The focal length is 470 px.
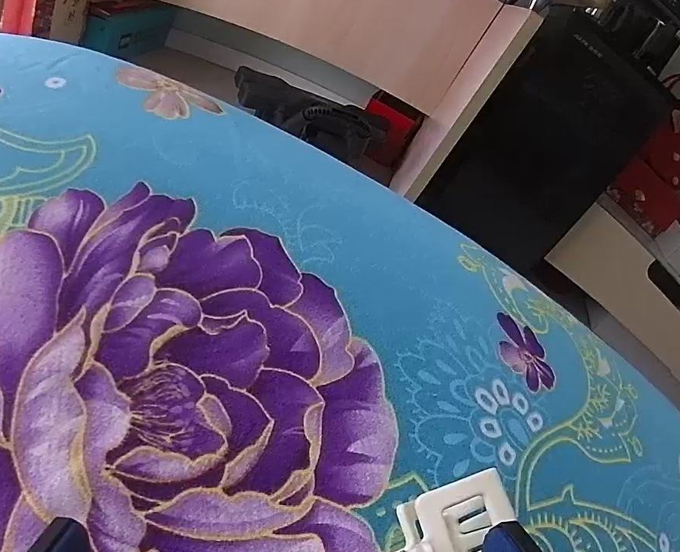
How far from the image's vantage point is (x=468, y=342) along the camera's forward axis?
0.745 ft

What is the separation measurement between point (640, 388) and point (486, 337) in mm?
174

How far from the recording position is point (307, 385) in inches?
6.67

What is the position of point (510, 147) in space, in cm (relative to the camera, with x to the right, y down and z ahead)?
(41.3, -32.6, 107.3)

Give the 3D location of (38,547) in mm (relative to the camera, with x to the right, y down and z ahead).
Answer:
(-63, 55, 72)

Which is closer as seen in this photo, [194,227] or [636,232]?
[194,227]

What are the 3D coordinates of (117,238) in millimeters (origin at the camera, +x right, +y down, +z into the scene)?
(-89, -18, 176)

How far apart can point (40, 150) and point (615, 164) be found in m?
1.170

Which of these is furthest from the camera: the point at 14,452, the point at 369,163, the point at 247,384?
the point at 369,163

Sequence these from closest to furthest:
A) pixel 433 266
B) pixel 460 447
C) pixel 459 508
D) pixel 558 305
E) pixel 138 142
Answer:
pixel 459 508 < pixel 460 447 < pixel 138 142 < pixel 433 266 < pixel 558 305

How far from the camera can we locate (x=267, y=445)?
14.6cm

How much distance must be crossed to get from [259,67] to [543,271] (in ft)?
3.546

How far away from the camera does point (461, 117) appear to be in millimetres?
808

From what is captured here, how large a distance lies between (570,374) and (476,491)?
0.152m

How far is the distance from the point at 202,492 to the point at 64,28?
129.6 cm

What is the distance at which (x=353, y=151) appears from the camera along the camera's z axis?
1.010 metres

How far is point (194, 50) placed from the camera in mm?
1427

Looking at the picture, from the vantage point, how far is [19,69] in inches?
9.35

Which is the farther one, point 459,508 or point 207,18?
point 207,18

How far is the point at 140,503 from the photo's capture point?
0.113 metres

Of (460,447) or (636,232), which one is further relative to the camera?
(636,232)

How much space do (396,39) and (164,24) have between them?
2.482ft

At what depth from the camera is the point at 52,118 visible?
0.214 metres
